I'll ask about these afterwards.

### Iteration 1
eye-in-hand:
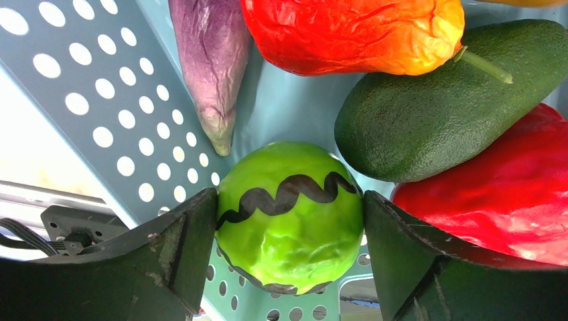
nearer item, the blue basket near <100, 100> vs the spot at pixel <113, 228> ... blue basket near <100, 100>
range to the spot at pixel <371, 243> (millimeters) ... 131

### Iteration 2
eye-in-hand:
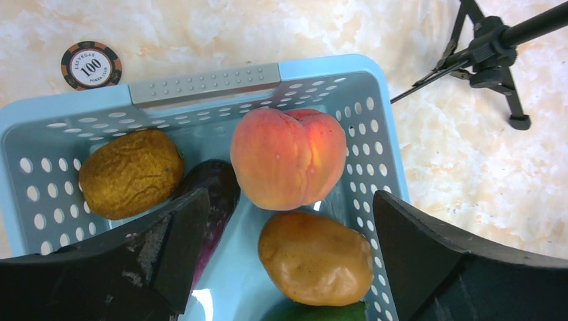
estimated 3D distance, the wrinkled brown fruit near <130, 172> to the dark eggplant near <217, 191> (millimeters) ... 55
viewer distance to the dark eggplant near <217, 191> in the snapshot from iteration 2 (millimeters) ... 199

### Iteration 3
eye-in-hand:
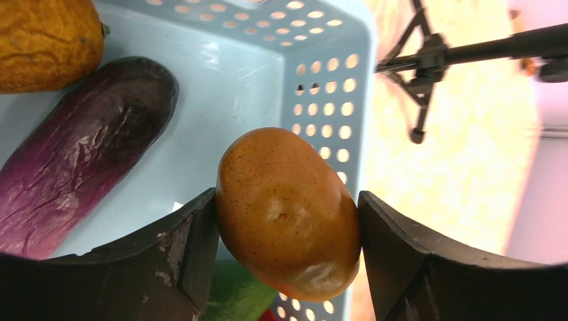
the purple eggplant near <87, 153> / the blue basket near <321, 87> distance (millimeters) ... 142
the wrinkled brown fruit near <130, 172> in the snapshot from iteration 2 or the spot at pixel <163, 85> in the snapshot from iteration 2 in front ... spot at pixel <163, 85> in the snapshot from iteration 2
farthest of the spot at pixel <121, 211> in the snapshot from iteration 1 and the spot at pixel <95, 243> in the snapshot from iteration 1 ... spot at pixel <95, 243> in the snapshot from iteration 1
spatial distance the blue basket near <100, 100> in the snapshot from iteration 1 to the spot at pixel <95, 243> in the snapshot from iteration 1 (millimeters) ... 190
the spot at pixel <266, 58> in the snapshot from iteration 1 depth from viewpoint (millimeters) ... 111
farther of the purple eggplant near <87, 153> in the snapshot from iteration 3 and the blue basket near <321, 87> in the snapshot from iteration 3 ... blue basket
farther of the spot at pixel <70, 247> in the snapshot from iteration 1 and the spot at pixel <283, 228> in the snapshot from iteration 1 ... spot at pixel <70, 247> in the snapshot from iteration 1
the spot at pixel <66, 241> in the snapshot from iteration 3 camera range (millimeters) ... 159
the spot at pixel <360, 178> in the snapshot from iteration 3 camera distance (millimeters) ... 179
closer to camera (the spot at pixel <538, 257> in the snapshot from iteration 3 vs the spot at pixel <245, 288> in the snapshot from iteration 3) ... spot at pixel <245, 288> in the snapshot from iteration 3
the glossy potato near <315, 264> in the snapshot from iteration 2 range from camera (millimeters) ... 191
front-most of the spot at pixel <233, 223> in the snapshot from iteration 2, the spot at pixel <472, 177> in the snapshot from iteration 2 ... spot at pixel <233, 223> in the snapshot from iteration 2
